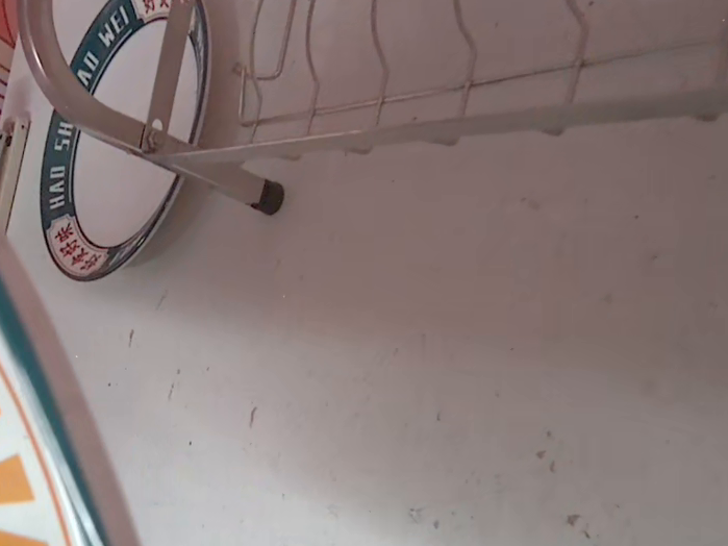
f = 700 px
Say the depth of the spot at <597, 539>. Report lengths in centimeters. About 24.5 centimeters
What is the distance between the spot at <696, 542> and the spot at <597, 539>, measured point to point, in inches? About 1.0 inches
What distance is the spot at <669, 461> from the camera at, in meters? About 0.239 meters
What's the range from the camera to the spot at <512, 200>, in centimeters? About 28.6 centimeters
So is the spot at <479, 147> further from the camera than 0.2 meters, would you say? Yes
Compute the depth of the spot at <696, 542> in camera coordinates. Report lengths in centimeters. About 23.1 centimeters
